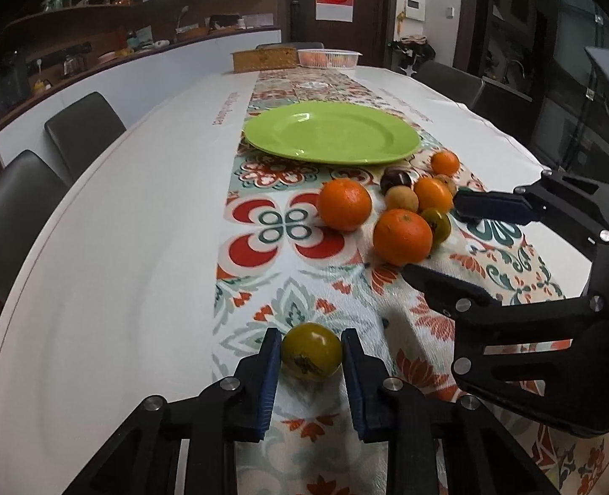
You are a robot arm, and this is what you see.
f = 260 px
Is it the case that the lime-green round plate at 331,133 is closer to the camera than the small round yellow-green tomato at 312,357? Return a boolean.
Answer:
False
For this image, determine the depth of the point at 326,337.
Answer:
About 11.1 cm
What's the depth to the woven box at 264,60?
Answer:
About 84.1 cm
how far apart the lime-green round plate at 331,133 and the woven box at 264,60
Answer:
About 82.6 cm
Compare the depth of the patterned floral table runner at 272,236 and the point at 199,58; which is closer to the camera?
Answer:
The patterned floral table runner at 272,236
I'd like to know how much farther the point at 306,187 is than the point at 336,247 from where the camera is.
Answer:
About 5.2 cm
